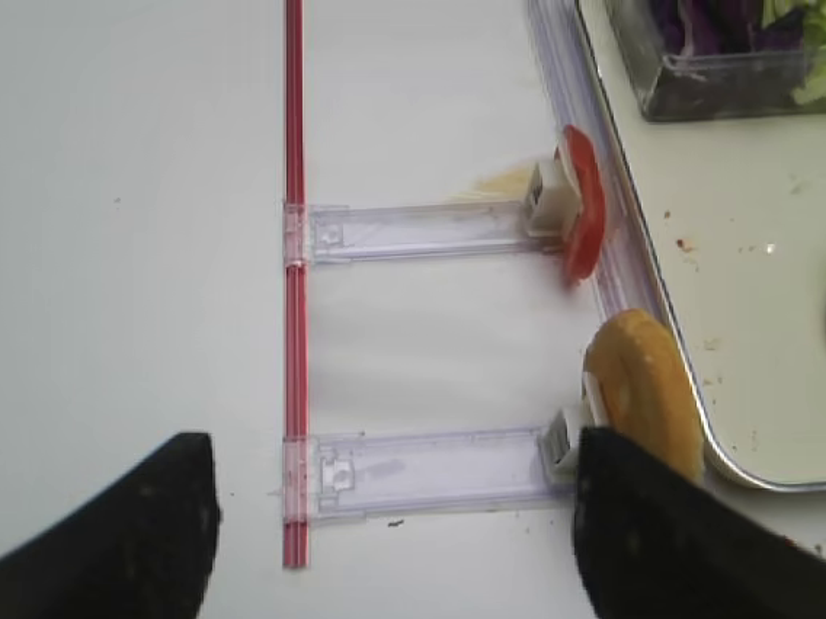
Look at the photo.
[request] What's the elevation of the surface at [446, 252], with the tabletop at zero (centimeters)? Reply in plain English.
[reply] Its height is 0 cm.
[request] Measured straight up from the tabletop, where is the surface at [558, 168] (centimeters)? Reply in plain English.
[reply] It's 4 cm up.
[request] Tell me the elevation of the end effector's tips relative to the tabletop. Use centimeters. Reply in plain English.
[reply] The drop is 20 cm.
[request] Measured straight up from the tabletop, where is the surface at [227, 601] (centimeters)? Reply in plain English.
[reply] It's 0 cm up.
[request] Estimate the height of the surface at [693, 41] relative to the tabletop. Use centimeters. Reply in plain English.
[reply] It's 3 cm up.
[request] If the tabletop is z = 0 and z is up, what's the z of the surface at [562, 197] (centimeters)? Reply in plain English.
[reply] It's 4 cm up.
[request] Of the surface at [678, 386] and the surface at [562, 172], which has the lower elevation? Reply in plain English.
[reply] The surface at [562, 172] is lower.
